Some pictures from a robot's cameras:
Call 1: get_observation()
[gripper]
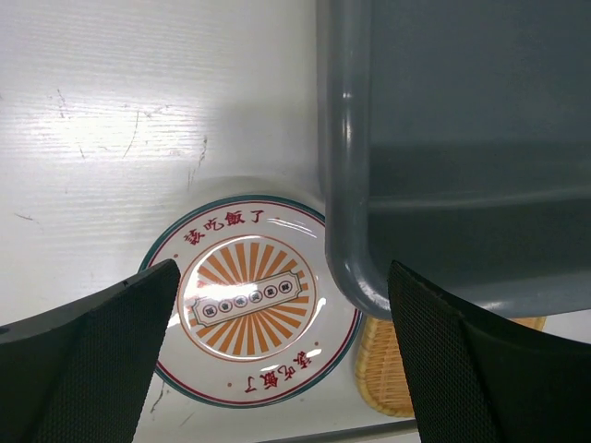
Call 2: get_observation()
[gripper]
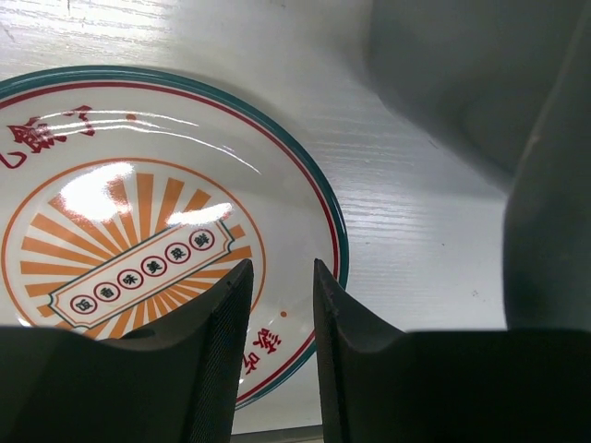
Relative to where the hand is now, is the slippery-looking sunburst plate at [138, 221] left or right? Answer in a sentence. The side of the gripper that the slippery-looking sunburst plate at [138, 221] is on is the left.
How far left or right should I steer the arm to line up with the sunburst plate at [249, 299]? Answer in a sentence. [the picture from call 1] Measured left/right from the fingertips, the sunburst plate at [249, 299] sits 3.6 centimeters to the left.
